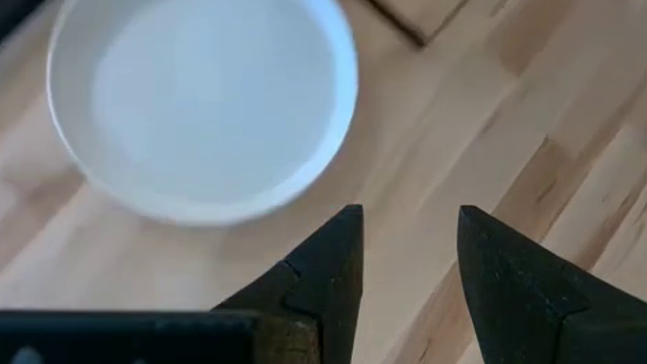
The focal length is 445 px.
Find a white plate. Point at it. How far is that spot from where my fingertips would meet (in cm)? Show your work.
Where the fingertips would meet: at (417, 226), depth: about 11.0 cm
White plate: at (202, 70), depth: about 29.7 cm
Ahead = object depth - fingertip depth = 29.7 - 11.0 = 18.7 cm
Right of the fingertips: about -12.7 cm
Down from the fingertips: about -7.2 cm
Total distance = sqrt(ahead^2 + right^2 + down^2) = sqrt(18.7^2 + (-12.7)^2 + (-7.2)^2) = 23.7 cm
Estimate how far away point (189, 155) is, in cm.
29.1
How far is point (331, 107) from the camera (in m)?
0.306
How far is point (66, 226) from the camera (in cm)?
27.6
